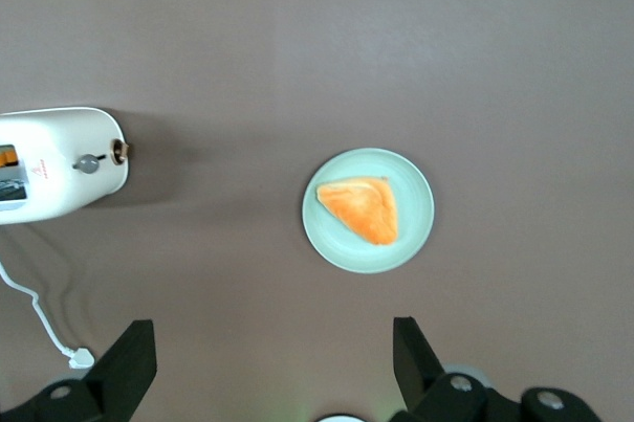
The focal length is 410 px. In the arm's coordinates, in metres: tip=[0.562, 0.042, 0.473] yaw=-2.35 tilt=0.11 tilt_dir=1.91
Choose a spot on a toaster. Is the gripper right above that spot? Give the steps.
Toaster: pixel (58, 159)
Spot straight below the gripper: (312, 140)
Error right in the picture ≈ -0.295 m
Error up in the picture ≈ 0.007 m (measured parallel to the ground, though from here the point appears below the landing spot)
Picture right, in the arm's axes = (cos(yaw), sin(yaw)) = (cos(-2.35), sin(-2.35)) = (-0.703, -0.711)
Picture up, in the arm's axes = (-sin(yaw), cos(yaw)) = (0.711, -0.703)
Move = error right × picture right + error up × picture up = -0.295 × (-0.703, -0.711) + 0.007 × (0.711, -0.703) = (0.212, 0.205) m
Target = tip + move = (0.562, 0.042) + (0.212, 0.205) = (0.774, 0.247) m
Length of the move = √(0.212² + 0.205²) = 0.295 m
Lined up (within 0.02 m)? 0.295 ≥ 0.02, so no
